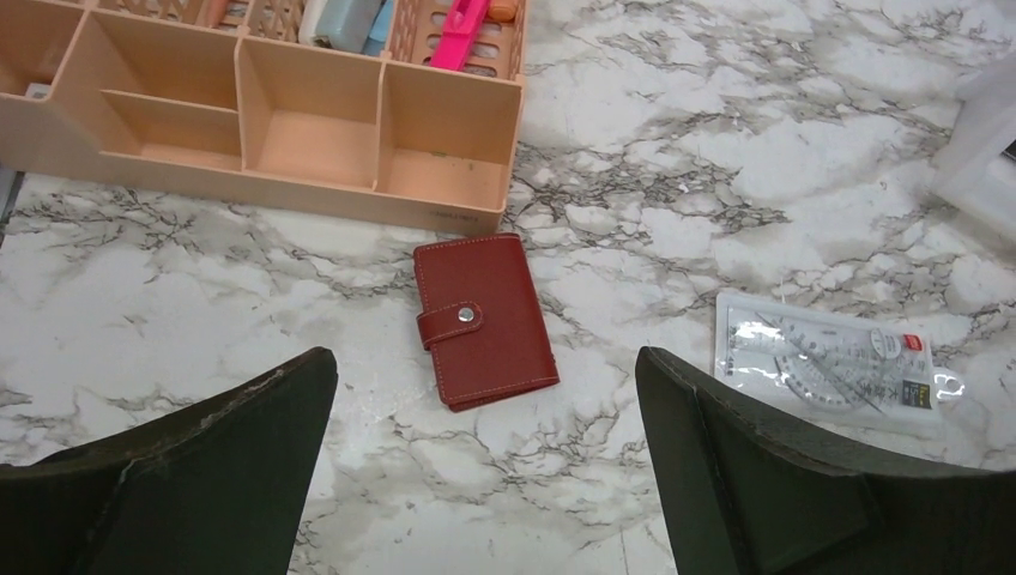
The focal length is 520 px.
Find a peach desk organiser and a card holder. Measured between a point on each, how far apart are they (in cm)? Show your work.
Peach desk organiser: at (230, 114), depth ≈ 30.4 cm
Card holder: at (481, 326), depth ≈ 32.7 cm
Difference across the image ≈ 19.4 cm
Depth difference = 32.7 - 30.4 = 2.3 cm
Distance = sqrt(difference across the image^2 + depth difference^2) = sqrt(19.4^2 + 2.3^2) = 19.5 cm
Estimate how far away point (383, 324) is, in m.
0.340
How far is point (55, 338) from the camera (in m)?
0.308
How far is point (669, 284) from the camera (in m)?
0.380
